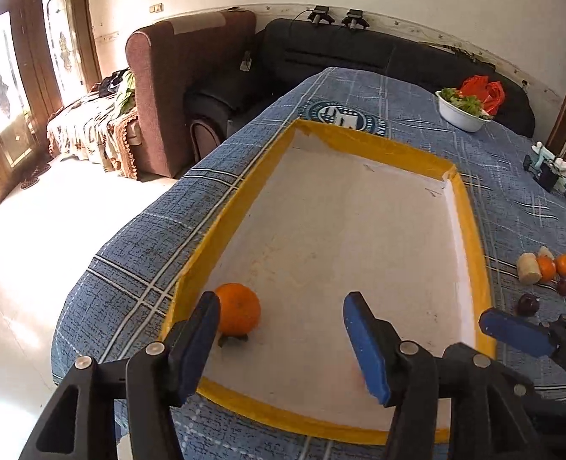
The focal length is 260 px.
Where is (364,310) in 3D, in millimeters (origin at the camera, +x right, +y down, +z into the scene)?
(33, 33, 100)

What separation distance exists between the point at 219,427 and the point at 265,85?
1.570 metres

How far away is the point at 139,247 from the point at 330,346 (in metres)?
0.185

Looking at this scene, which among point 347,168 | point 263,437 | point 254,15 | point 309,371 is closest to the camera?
point 263,437

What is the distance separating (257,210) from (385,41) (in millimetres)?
1535

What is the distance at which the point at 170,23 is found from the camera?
0.865 meters

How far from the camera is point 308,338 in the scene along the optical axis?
0.590ft

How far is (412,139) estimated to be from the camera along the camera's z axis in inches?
15.04

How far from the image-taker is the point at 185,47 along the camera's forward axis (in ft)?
3.313

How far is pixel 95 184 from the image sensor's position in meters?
1.458

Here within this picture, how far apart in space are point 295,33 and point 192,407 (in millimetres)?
1732

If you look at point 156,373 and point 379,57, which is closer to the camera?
point 156,373

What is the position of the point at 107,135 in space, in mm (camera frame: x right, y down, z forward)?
(-1104, -592, 1296)

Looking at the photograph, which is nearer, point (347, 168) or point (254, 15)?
point (347, 168)

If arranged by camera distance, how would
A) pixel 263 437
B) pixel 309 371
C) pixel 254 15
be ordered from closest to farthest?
pixel 263 437 → pixel 309 371 → pixel 254 15

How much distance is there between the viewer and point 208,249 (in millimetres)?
189

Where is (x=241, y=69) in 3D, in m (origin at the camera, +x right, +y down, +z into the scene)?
(-0.250, -0.973, 1.358)

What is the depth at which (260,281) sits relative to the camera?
209 millimetres

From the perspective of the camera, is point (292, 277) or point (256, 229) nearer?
point (292, 277)

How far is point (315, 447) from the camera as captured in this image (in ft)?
0.397

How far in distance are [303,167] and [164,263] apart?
0.643ft

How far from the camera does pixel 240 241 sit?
0.762ft

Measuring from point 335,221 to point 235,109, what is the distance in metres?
1.121
